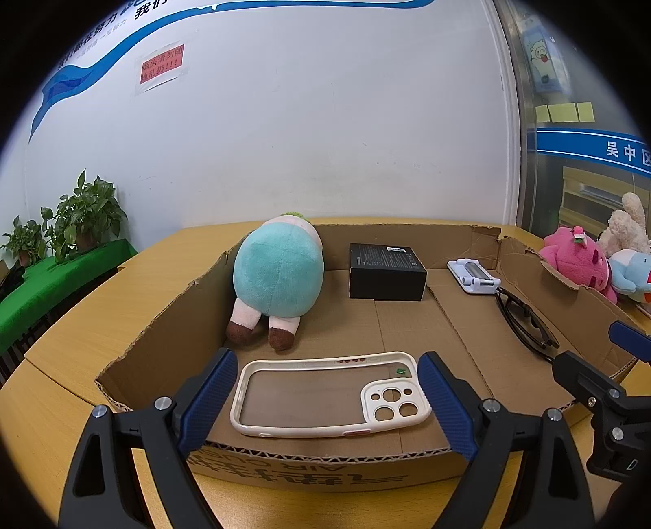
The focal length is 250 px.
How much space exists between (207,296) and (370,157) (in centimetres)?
72.5

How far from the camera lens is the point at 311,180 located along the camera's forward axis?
784mm

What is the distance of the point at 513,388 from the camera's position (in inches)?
6.42

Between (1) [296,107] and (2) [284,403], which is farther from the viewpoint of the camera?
(1) [296,107]

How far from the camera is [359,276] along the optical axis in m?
0.307

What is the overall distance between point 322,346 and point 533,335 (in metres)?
0.254

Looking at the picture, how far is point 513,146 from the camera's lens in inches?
26.29

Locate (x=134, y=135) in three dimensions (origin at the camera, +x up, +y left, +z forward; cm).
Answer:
(59.8, 78.8, 66.5)

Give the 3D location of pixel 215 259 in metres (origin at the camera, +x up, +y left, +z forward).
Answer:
(0.047, 0.238, 0.500)

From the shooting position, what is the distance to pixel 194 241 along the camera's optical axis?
25.45 inches

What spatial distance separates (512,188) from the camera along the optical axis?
0.744 meters

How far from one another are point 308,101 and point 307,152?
18.4 centimetres

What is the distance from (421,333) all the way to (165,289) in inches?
15.90

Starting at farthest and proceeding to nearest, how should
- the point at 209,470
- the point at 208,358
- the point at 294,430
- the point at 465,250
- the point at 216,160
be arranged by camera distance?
the point at 216,160 > the point at 465,250 > the point at 208,358 > the point at 294,430 > the point at 209,470

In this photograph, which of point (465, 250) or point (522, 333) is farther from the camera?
point (465, 250)

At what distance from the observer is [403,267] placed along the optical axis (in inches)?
11.96

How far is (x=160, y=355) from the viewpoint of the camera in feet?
0.469

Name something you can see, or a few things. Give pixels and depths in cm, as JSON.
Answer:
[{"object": "teal plush", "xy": [278, 269], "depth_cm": 21.9}, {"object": "white phone case", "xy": [330, 394], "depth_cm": 18.7}, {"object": "shallow cardboard tray", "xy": [163, 326], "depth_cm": 15.1}, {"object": "white phone stand", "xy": [473, 277], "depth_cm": 32.0}, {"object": "black box", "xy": [385, 269], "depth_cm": 30.1}]
